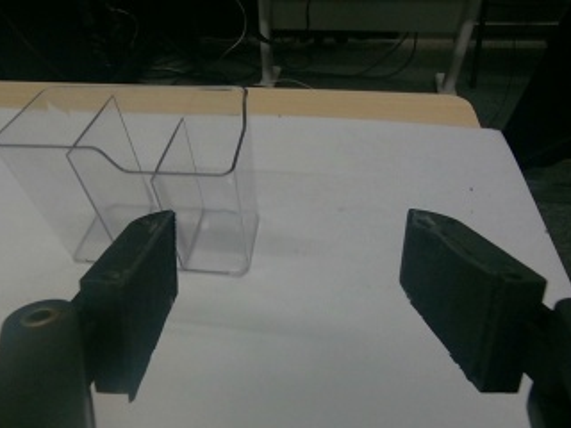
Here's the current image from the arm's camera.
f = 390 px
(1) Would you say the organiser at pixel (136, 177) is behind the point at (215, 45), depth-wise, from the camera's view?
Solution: no
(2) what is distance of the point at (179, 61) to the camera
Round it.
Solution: 182 cm or so.
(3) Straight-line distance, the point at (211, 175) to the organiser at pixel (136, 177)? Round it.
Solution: My estimate is 4 cm.
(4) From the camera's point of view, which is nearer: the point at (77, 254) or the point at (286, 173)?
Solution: The nearer one is the point at (77, 254).
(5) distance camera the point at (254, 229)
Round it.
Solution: 26 cm.
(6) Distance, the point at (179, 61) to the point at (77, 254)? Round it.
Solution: 178 cm
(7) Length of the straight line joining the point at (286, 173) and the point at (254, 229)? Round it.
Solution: About 7 cm apart.
